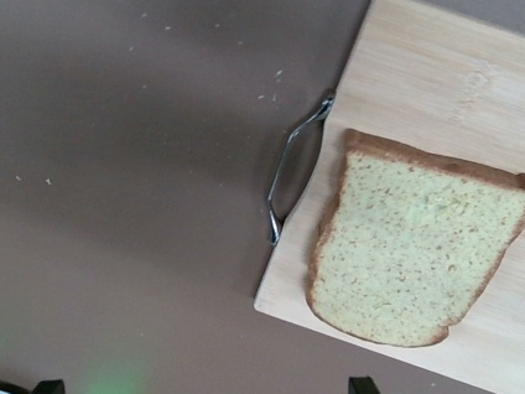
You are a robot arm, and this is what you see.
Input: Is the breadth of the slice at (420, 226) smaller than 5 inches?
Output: yes
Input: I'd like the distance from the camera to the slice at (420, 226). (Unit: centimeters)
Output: Roughly 29.1 centimeters.
